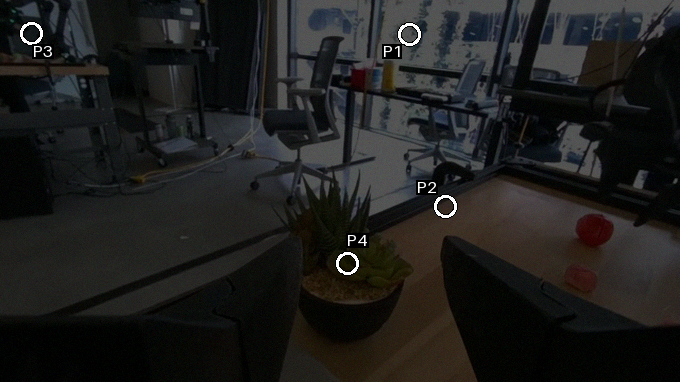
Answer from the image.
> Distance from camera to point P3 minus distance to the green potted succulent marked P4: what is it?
196 centimetres.
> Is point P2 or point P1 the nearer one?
Point P2.
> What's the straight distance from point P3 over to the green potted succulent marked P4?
307 centimetres.
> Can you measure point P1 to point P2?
351 centimetres.
